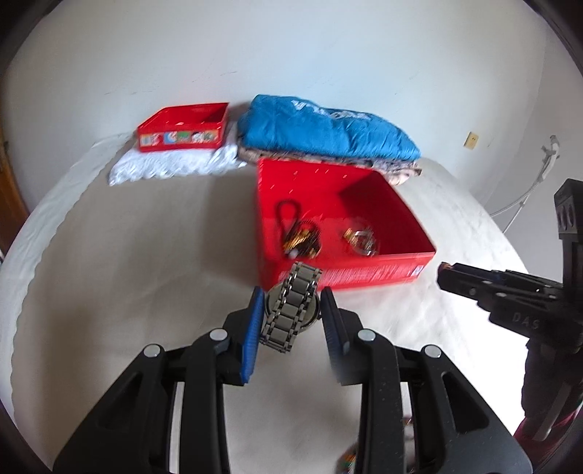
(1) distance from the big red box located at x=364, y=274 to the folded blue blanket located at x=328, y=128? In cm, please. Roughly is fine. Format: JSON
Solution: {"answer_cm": 37}
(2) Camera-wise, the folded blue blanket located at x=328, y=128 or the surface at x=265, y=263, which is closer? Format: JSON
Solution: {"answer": "surface at x=265, y=263"}
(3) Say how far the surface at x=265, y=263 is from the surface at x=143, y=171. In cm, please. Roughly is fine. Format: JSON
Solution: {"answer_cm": 38}
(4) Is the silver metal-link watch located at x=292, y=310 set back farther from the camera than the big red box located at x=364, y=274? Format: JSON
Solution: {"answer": false}
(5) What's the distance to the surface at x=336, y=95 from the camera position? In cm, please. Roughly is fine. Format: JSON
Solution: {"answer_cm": 64}
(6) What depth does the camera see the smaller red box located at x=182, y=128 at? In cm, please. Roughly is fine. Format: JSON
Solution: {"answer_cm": 43}
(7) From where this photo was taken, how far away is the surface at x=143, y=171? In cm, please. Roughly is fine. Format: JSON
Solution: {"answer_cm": 39}
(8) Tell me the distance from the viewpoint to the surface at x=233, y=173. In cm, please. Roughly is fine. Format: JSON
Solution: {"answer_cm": 45}
